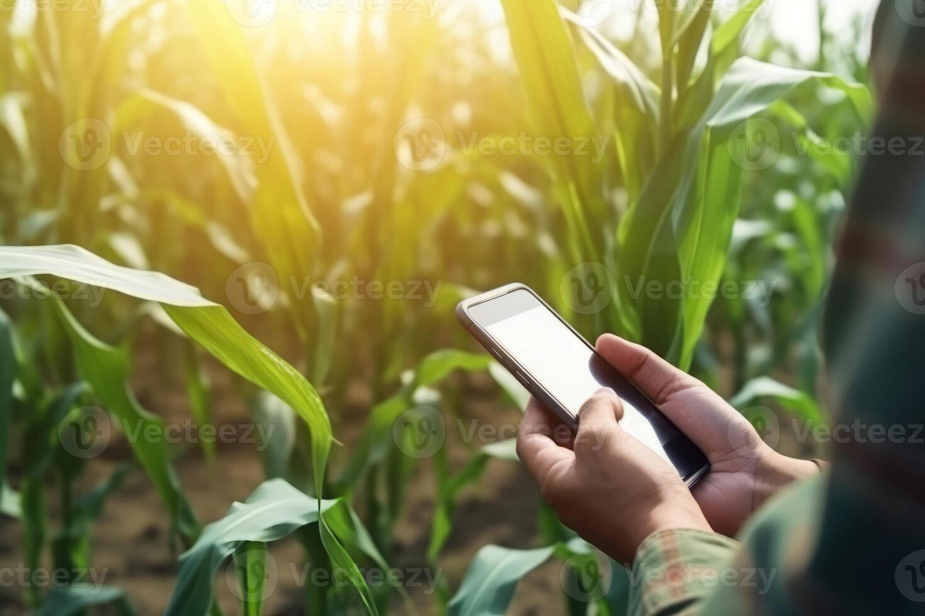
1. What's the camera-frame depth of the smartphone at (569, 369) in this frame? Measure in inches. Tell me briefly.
The smartphone at (569, 369) appears at a camera distance of 18.3in.
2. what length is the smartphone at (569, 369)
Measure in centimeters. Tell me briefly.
Taking its longest dimension, the smartphone at (569, 369) measures about 13.0cm.
